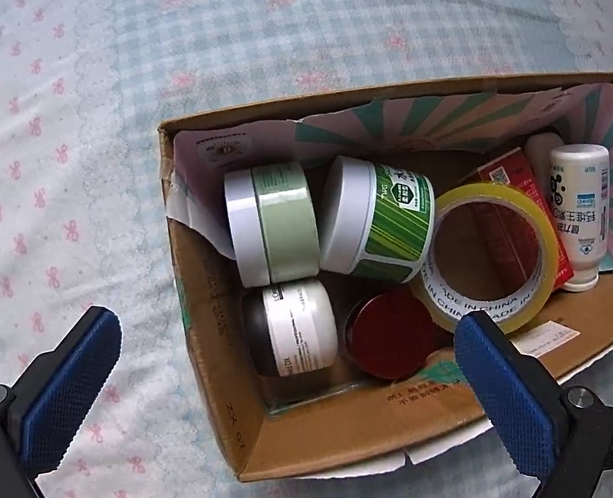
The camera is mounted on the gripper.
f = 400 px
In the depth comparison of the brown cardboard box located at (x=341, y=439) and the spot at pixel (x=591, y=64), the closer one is the brown cardboard box located at (x=341, y=439).
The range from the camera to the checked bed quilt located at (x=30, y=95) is 252 millimeters.
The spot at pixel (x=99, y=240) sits 253 millimeters from the camera.
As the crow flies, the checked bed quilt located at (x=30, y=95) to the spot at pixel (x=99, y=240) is 144 millimeters.
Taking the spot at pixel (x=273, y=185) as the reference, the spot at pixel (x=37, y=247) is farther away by 42 millimeters.
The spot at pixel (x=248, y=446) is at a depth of 179 millimeters.
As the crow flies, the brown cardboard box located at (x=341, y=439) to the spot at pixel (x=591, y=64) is 418 millimeters.
